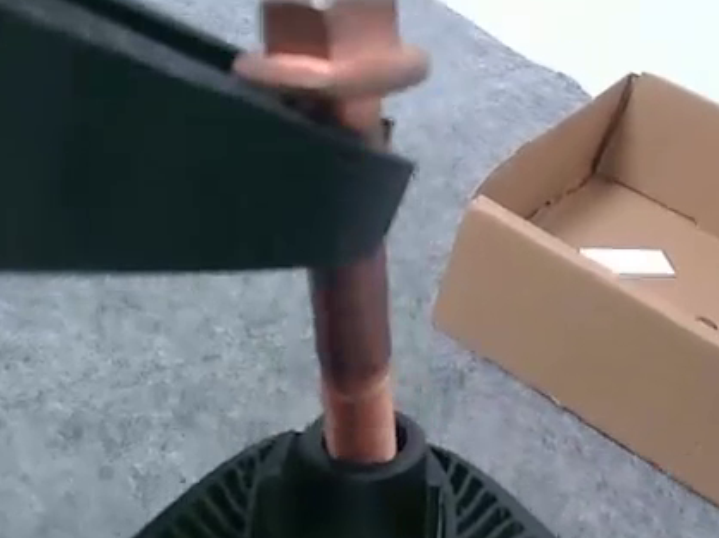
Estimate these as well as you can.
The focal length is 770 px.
The copper bolt near column 353, row 318 further away than the cardboard box near column 652, row 372?
No.

I'd like the distance from the camera to point column 95, row 90. I need it in centimeters.
5.6 cm.

how far away is point column 571, row 430 from the camera in this shot
I need it in centimeters.
30.7 cm.

